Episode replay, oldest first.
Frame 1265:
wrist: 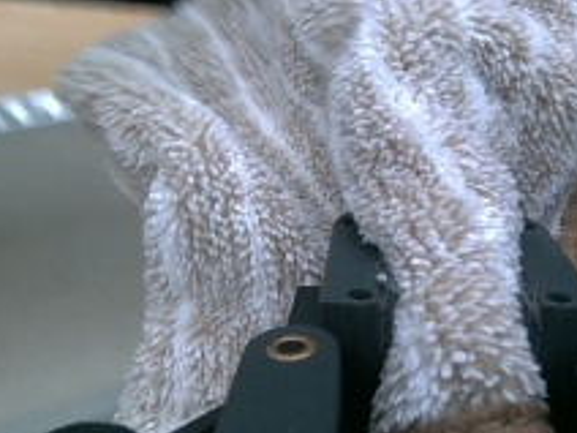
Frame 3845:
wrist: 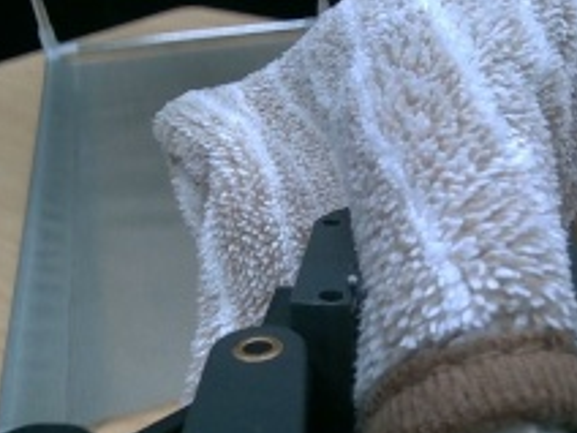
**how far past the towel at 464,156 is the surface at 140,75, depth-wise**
With the towel at 464,156 set to zero depth, the surface at 140,75 sits at 45.6 centimeters.

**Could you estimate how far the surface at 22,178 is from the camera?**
The range from the camera to the surface at 22,178 is 39.0 centimeters.

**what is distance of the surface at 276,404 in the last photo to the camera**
The surface at 276,404 in the last photo lies at roughly 6.3 centimeters from the camera.

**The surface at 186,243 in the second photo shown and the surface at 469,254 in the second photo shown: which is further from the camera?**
Depth comparison of the surface at 186,243 in the second photo shown and the surface at 469,254 in the second photo shown: the farther is the surface at 186,243 in the second photo shown.

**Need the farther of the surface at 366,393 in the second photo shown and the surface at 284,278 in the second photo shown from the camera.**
Between the surface at 284,278 in the second photo shown and the surface at 366,393 in the second photo shown, the one that lies farther from the camera is the surface at 284,278 in the second photo shown.

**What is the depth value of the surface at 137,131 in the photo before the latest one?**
The distance between the lens and the surface at 137,131 in the photo before the latest one is 15.2 centimeters.

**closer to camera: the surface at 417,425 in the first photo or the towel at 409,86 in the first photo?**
Of the surface at 417,425 in the first photo and the towel at 409,86 in the first photo, the lower depth value goes to the surface at 417,425 in the first photo.

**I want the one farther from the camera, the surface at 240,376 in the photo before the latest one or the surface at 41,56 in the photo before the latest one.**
Of the surface at 240,376 in the photo before the latest one and the surface at 41,56 in the photo before the latest one, the more remote from the camera is the surface at 41,56 in the photo before the latest one.

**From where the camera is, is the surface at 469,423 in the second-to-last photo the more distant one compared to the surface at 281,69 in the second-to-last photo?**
nope

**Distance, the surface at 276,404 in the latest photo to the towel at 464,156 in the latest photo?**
From the surface at 276,404 in the latest photo to the towel at 464,156 in the latest photo it is 4.3 centimeters.

